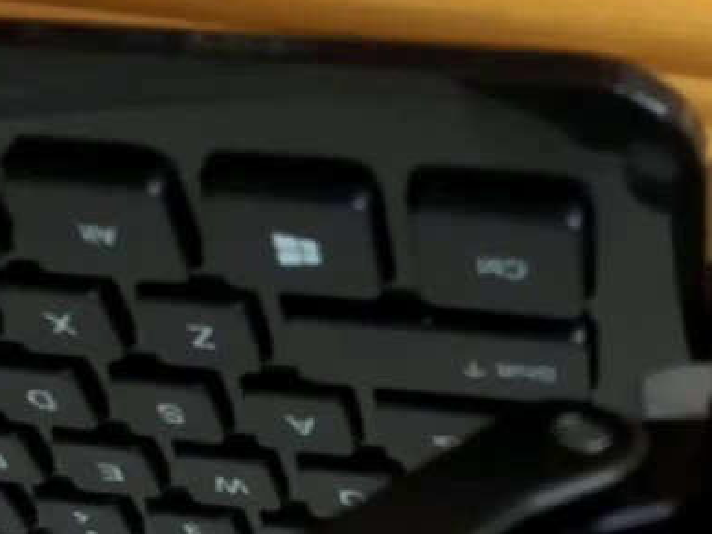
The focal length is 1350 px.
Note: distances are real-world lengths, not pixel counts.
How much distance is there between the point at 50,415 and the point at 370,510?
0.098 meters

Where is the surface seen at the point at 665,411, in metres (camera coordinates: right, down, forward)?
(0.032, 0.015, 0.137)

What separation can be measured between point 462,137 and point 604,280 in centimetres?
2.6

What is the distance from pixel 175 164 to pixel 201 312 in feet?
0.077

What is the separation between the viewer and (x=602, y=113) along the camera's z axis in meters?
0.139

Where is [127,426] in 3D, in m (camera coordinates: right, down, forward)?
(-0.031, 0.022, 0.197)

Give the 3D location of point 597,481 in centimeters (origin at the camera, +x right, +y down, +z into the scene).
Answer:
(2.1, 1.8, 11.5)

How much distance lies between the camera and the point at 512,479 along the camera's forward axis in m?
0.113

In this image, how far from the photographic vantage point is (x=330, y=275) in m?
0.163

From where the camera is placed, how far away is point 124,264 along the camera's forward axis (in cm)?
16.9

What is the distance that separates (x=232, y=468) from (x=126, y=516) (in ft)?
0.090

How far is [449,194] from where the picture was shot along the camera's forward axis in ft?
0.497

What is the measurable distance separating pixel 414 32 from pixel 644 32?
28mm

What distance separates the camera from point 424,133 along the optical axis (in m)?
0.145

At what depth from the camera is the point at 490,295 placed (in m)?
0.159

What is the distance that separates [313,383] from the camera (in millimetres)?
183

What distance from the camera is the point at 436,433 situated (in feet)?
0.600
